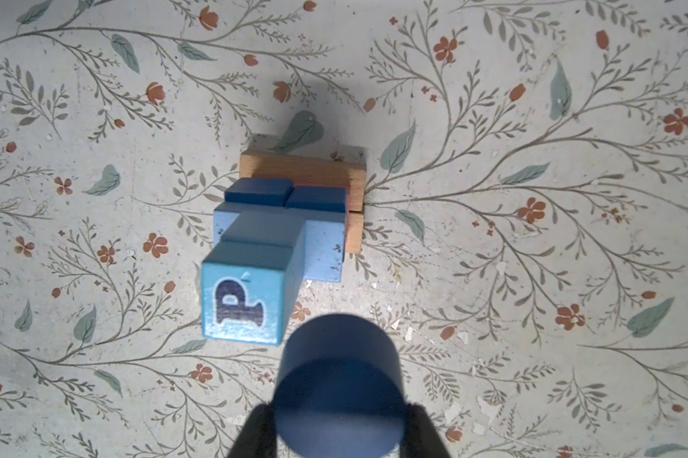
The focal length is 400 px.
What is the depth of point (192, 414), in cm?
30.7
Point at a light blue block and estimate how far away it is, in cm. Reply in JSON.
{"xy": [251, 274], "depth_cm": 13.6}
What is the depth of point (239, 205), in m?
0.192
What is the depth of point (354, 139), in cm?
24.6
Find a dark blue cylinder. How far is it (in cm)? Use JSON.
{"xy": [339, 397], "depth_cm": 8.5}
